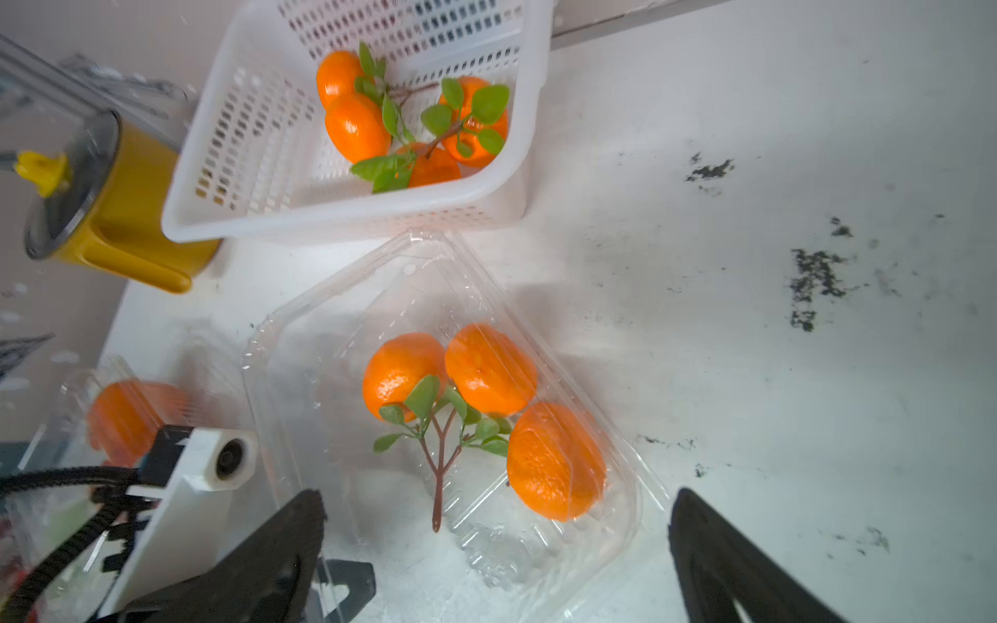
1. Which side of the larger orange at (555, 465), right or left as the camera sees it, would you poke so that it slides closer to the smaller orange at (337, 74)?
right
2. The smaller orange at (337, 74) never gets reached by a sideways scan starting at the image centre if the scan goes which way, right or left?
right
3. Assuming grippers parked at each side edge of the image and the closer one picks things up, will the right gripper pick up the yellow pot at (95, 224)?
no
